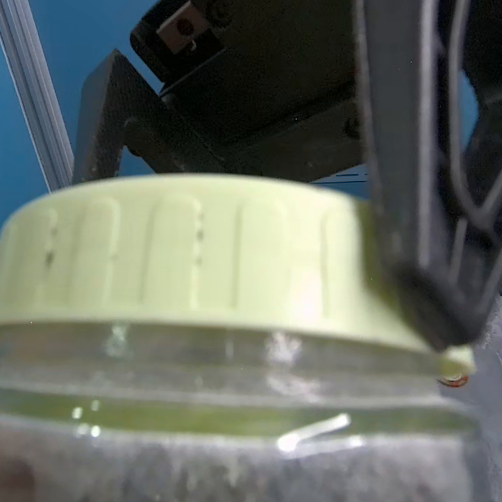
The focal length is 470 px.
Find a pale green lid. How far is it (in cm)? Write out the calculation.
Location: (218, 251)
Opposite edges: (202, 325), (206, 175)
Apparent size = √((206 − 202)² + (325 − 175)²) = 150 px
Physical size ≈ 1.6 cm
Distance = focal length × physical size ÷ apparent size = 470 × 1.6 ÷ 150 = 5.0 cm
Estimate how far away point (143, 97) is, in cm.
13.7
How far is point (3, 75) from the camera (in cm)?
73.7
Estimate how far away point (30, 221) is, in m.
0.06
